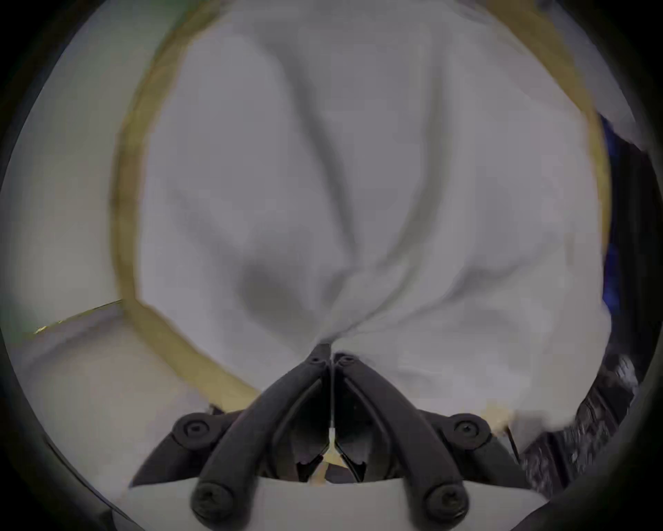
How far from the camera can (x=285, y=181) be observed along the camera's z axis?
13.1 cm

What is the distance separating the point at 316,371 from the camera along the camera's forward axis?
0.265 feet

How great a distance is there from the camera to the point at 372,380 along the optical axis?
0.242 ft

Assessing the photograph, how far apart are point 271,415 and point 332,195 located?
12.5 cm

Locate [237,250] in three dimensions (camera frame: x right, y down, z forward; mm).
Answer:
(-81, -14, 156)

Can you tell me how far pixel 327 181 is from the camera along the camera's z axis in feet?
0.407

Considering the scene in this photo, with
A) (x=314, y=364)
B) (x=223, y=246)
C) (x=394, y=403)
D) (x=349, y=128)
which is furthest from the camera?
(x=223, y=246)

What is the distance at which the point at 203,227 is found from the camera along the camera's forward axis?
0.515 ft

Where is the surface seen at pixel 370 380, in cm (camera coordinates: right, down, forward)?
(1.6, 4.9, 7.4)

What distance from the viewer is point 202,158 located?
128 millimetres

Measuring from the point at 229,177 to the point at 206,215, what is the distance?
44 millimetres

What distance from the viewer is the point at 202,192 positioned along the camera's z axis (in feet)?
0.465

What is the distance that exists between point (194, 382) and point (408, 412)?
370 millimetres

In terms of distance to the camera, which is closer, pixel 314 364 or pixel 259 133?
pixel 314 364

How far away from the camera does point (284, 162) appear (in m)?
0.127

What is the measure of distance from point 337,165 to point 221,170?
0.095 m

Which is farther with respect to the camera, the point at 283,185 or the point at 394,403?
the point at 283,185

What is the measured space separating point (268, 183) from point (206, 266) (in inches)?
4.18

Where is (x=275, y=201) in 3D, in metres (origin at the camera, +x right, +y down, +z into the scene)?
(-0.042, -0.048, 0.137)

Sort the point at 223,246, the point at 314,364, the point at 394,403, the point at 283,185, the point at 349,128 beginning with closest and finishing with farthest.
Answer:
the point at 394,403
the point at 314,364
the point at 349,128
the point at 283,185
the point at 223,246

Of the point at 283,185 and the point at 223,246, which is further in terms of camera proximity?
the point at 223,246

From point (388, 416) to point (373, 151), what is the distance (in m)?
0.139

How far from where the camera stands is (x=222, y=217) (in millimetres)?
149
